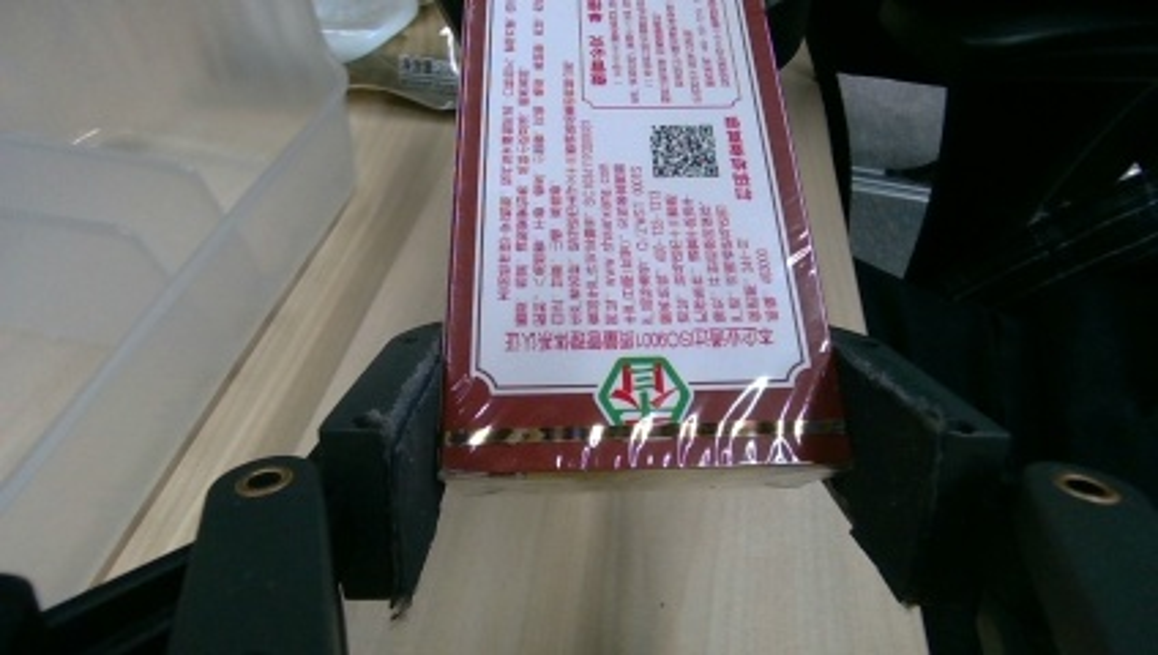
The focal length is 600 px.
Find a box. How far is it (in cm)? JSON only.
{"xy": [634, 206], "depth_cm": 9.7}
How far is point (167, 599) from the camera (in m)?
0.062
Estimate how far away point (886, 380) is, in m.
0.078
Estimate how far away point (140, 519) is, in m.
0.163
